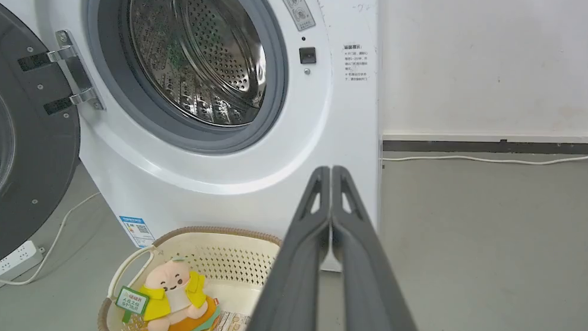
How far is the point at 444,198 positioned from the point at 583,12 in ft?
1.952

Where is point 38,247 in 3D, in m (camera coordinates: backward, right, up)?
(-0.909, -0.749, -0.241)

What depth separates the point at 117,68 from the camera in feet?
1.726

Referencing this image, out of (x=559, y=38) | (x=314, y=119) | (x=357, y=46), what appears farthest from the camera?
(x=559, y=38)

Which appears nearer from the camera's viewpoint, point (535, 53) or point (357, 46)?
point (357, 46)

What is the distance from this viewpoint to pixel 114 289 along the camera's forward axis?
529 mm

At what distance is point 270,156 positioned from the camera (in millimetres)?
513

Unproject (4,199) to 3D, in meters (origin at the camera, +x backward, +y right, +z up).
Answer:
(-0.480, -0.451, -0.054)

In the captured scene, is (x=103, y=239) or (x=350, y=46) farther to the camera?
(x=103, y=239)

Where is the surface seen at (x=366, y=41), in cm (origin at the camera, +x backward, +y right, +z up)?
(-34.7, 8.9, 15.2)

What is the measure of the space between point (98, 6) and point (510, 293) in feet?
2.910

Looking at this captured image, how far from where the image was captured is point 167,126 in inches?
22.13

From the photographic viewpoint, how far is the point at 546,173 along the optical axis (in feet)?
2.611

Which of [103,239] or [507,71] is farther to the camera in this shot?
[103,239]

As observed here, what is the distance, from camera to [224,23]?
0.755m

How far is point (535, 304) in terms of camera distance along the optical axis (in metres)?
0.517

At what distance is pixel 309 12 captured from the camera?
1.194 feet

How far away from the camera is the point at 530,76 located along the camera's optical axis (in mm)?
754

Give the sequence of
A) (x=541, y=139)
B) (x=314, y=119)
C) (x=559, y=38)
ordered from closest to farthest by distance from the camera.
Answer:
(x=314, y=119) → (x=559, y=38) → (x=541, y=139)

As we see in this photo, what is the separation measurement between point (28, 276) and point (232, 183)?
0.687 meters

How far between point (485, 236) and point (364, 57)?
0.574 m

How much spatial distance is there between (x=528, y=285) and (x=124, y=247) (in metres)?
0.992

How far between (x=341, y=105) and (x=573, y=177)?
838 mm
